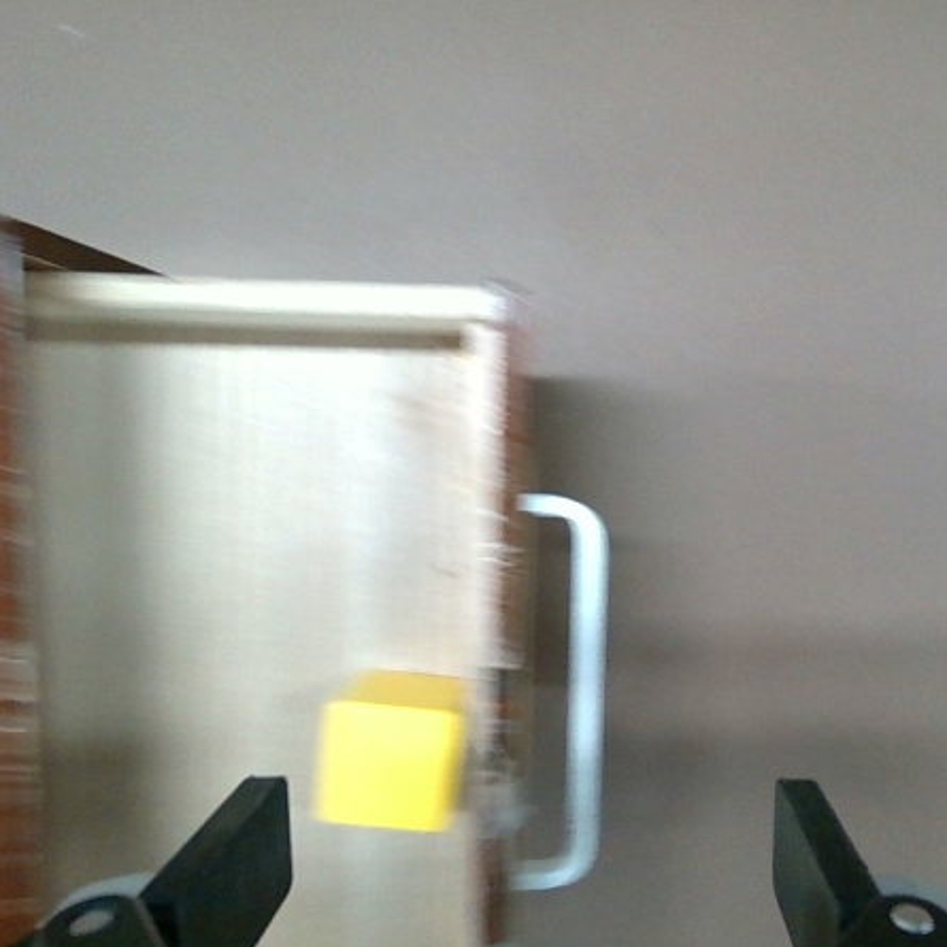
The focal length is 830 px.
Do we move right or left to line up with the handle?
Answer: right
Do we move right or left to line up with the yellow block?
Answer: left
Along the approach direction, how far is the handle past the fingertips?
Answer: 30.7 cm
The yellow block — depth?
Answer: 31.6 cm
